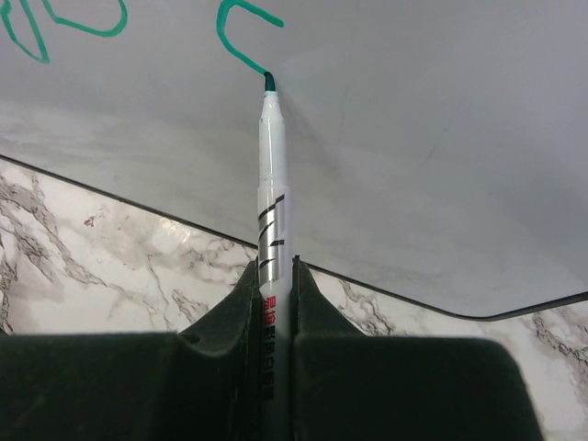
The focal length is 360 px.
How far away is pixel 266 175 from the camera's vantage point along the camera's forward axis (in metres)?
0.113

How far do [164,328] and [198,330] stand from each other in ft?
0.687

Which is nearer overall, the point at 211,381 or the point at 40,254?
the point at 211,381

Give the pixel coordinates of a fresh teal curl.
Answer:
[221,27]

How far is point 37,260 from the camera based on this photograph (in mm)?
266

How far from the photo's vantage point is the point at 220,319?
8.6 centimetres

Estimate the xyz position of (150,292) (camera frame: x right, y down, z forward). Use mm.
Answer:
(-108, 52, 265)

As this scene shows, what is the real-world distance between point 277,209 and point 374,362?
0.081 metres

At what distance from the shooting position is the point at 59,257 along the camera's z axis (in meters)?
0.265

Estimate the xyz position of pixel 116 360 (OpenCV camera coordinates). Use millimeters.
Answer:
(-16, 12, 32)

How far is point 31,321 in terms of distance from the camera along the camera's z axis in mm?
269

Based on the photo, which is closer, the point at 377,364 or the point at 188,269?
the point at 377,364

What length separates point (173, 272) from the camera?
0.263 m

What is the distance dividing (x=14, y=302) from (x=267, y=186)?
0.267 m

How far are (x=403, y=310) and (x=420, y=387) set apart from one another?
0.244 meters

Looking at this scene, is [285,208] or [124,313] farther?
[124,313]

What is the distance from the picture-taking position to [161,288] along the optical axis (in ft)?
0.867

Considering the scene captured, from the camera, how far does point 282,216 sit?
111 millimetres
